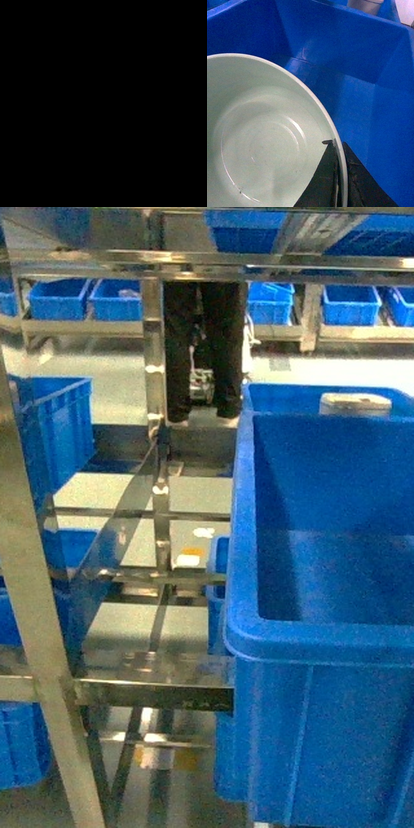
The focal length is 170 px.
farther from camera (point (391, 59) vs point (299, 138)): point (391, 59)
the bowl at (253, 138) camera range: 13.0 centimeters
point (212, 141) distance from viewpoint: 13.0 centimeters
